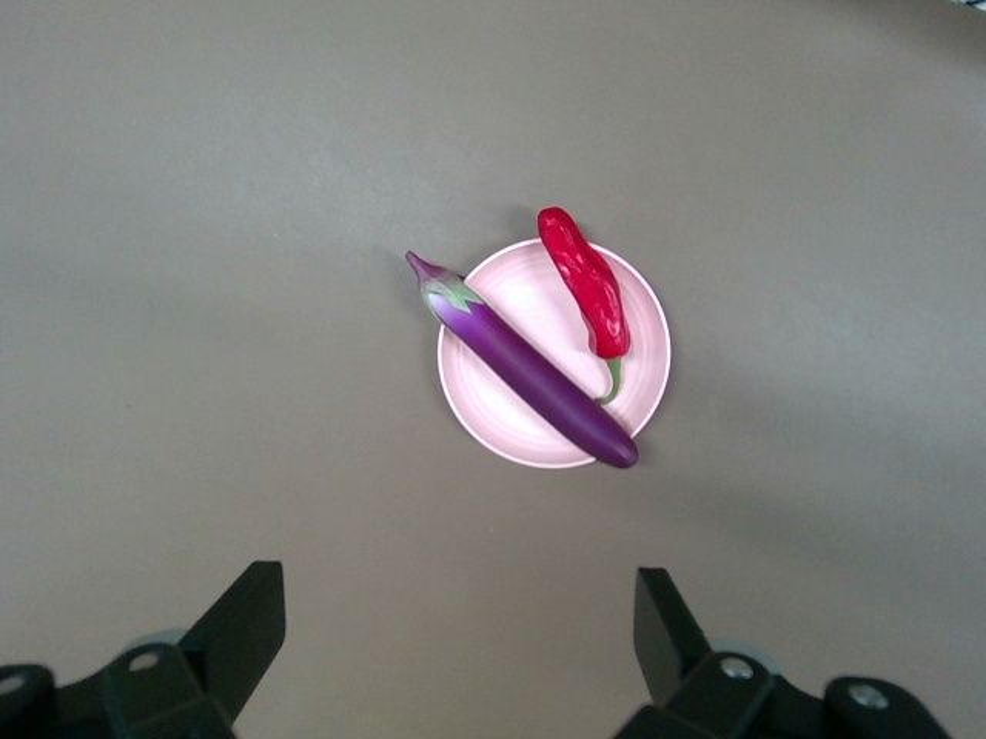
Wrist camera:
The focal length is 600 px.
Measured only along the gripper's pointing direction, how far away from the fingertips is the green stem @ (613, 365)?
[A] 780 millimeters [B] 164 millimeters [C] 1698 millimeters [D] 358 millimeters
D
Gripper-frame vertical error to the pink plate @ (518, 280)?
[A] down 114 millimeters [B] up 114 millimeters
B
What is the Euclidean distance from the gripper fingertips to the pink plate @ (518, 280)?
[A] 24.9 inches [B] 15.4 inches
B
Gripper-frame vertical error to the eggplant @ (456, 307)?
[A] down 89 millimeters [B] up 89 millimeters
B
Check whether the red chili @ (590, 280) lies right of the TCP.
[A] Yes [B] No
A
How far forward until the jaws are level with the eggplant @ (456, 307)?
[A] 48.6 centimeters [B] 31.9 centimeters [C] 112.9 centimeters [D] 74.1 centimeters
B
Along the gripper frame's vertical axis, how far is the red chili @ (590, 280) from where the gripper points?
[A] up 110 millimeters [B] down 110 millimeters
A
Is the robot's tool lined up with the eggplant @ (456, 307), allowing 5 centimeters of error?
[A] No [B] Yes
A
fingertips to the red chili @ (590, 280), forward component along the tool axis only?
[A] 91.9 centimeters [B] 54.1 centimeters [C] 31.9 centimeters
C
